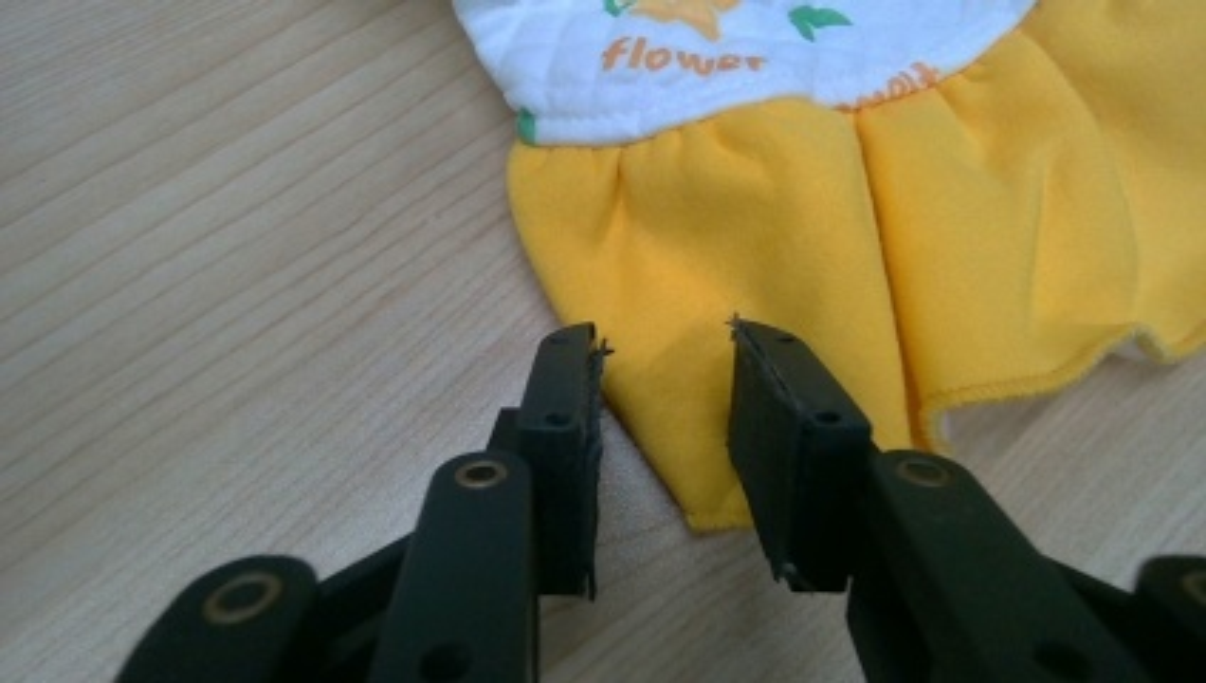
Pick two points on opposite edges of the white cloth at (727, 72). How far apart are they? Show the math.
Physical size ≈ 9.6 cm
Edges: (490, 72), (954, 72)
Size in the image = 954 − 490 = 464 px
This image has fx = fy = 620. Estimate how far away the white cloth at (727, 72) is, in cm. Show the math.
Distance = focal length × physical size ÷ size in the image = 620 × 9.6 ÷ 464 = 12.8 cm
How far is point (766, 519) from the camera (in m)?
0.08
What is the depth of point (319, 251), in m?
0.12
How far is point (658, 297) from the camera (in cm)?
9.9
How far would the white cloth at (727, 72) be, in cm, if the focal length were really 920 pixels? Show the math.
Distance = focal length × physical size ÷ size in the image = 920 × 9.6 ÷ 464 = 19.0 cm
